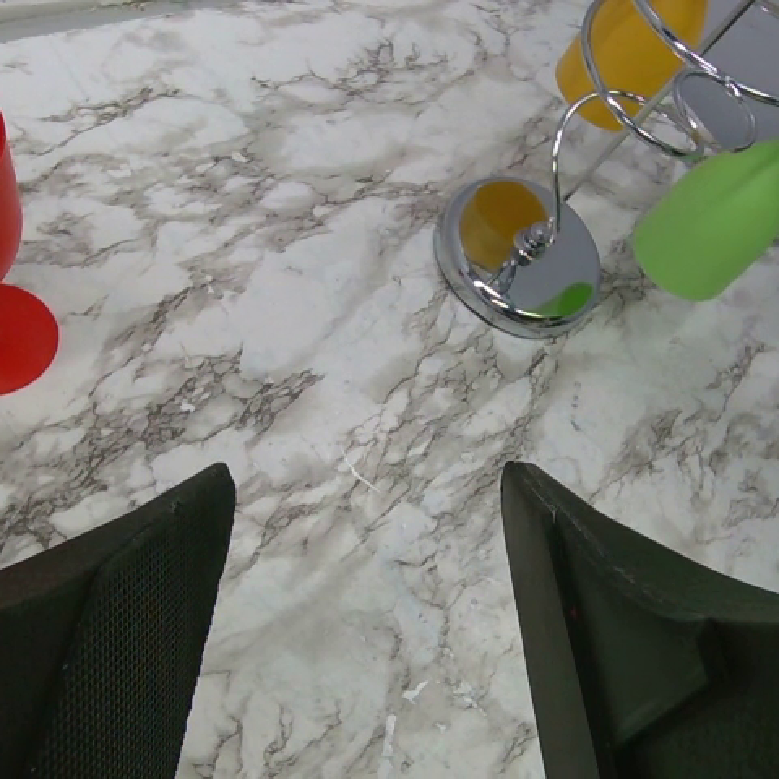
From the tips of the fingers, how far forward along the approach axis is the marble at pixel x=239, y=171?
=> Approx. 35.5cm.
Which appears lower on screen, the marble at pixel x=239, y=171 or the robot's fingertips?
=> The robot's fingertips.
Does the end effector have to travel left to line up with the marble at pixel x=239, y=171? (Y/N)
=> Y.
